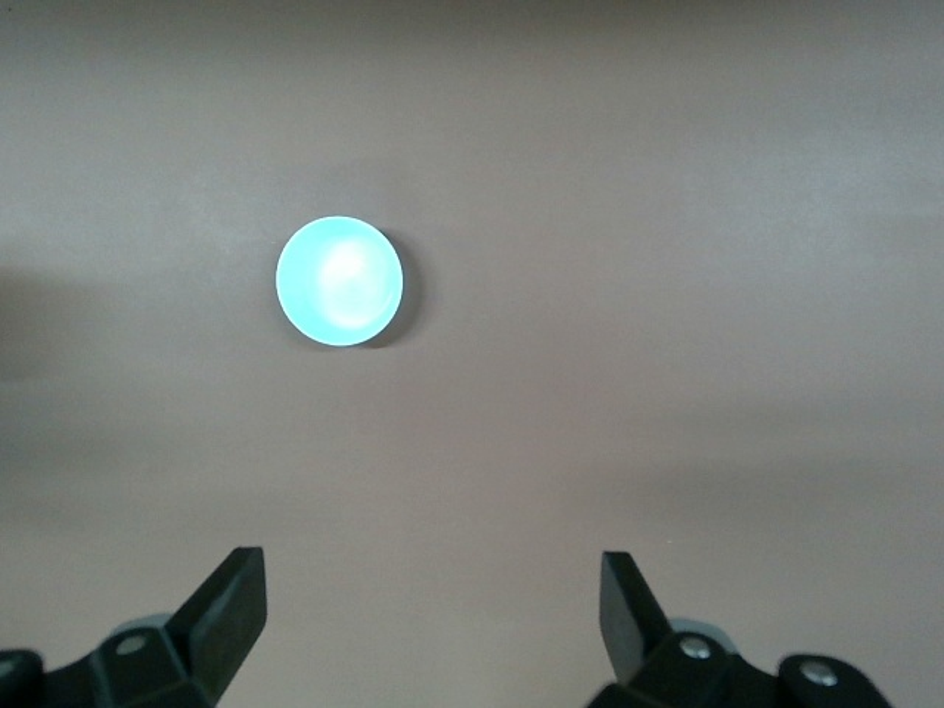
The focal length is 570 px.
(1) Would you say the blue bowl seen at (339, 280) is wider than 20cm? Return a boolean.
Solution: False
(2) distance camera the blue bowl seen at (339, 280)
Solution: 22.2in
